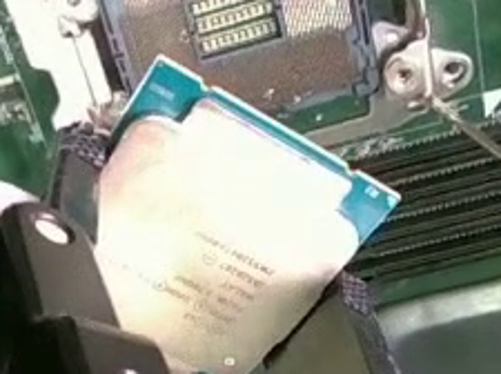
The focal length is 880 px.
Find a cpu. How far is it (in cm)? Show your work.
Position in the image: (230, 259)
Edges: (100, 173), (314, 301)
Size in pixels = √((314 - 100)² + (301 - 173)²) = 249 px
Real size ≈ 4.3 cm
Distance from the camera = focal length · real size / size in pixels = 880 · 4.3 / 249 = 15.2 cm
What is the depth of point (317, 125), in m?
0.22
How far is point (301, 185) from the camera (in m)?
0.14
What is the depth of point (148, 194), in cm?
14.2
